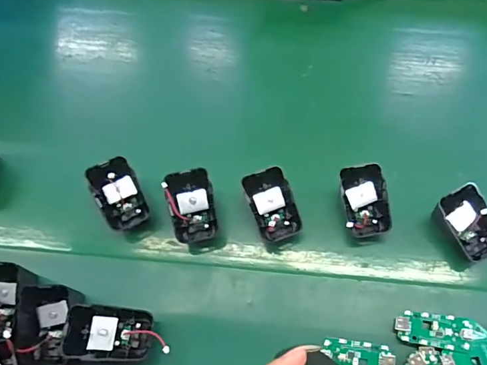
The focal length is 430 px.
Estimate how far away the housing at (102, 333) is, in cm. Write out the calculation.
Edge pixels: (64, 335), (153, 338)
Physical size: about 7.6 cm
Apparent size = sqrt((153 - 64)^2 + (338 - 335)^2) = 89 px
Distance = focal length * physical size / apparent size = 430 * 7.6 / 89 = 36.7 cm
